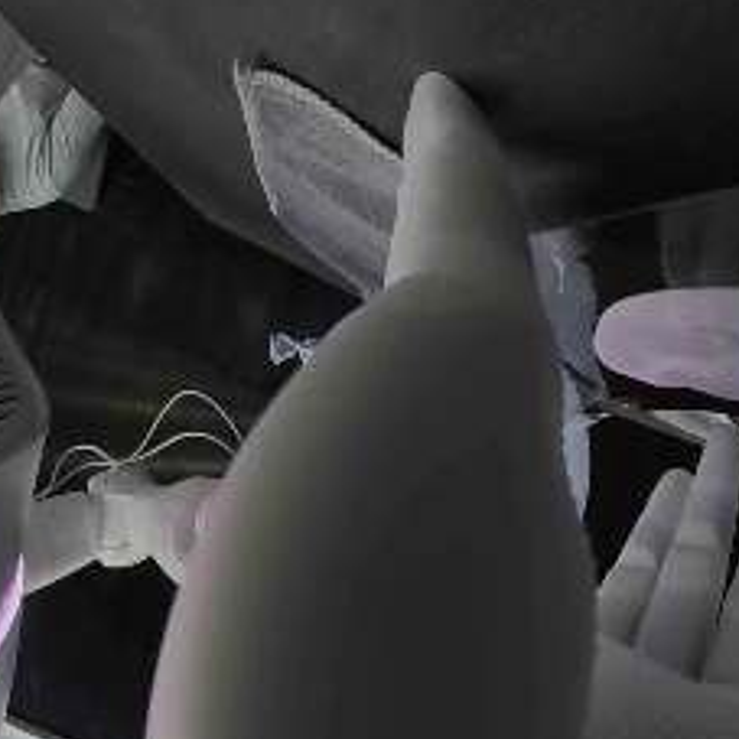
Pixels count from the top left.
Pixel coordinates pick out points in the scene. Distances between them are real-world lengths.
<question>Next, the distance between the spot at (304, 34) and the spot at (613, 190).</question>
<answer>9.1 centimeters.</answer>
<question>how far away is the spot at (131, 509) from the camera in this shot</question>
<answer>63.5 centimeters.</answer>
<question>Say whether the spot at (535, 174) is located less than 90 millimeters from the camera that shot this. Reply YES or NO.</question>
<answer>NO.</answer>
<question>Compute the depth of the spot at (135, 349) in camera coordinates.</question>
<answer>134.0 centimeters.</answer>
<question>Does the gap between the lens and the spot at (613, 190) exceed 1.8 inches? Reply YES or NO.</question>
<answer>YES.</answer>
